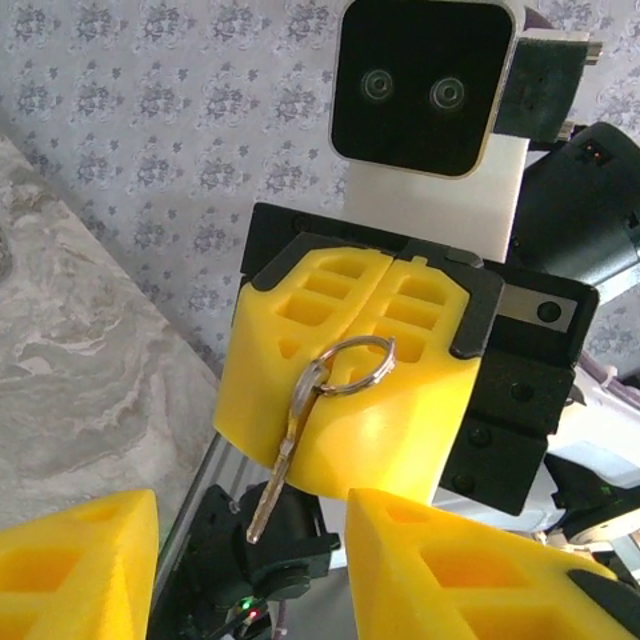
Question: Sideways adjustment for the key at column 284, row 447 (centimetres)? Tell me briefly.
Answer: Roughly 0.5 centimeters to the right.

